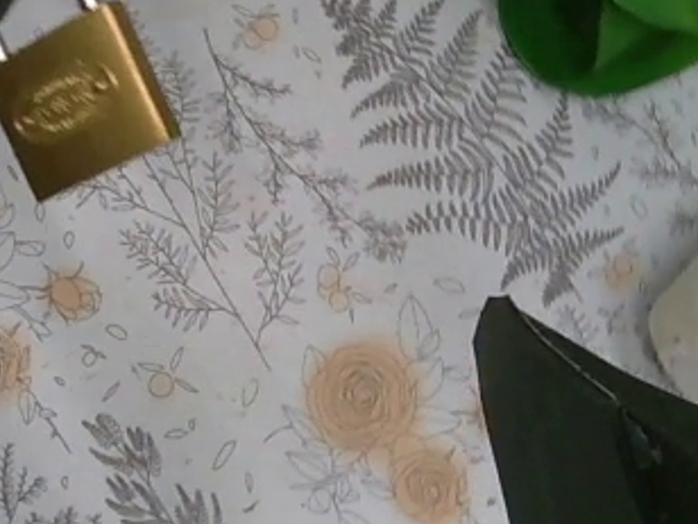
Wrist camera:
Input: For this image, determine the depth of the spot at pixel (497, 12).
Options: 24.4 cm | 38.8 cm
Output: 38.8 cm
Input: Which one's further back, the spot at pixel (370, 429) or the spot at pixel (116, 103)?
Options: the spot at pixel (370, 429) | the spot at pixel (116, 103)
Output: the spot at pixel (370, 429)
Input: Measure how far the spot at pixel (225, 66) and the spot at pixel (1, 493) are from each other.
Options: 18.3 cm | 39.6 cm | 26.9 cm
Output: 18.3 cm
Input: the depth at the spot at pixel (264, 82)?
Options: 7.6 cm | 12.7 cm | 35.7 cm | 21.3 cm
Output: 35.7 cm
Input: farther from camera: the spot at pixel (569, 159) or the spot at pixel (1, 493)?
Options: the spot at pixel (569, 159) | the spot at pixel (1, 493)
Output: the spot at pixel (569, 159)
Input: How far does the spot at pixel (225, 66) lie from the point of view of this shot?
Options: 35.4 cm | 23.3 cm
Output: 35.4 cm
